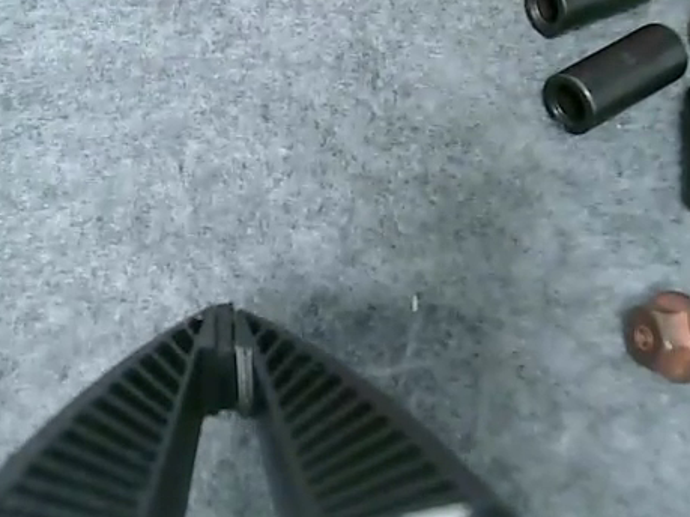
A gripper closing on the sleeves needs an opening of about 1.7 cm.
From where the picture was taken, the sleeves is about 17.9 cm away.
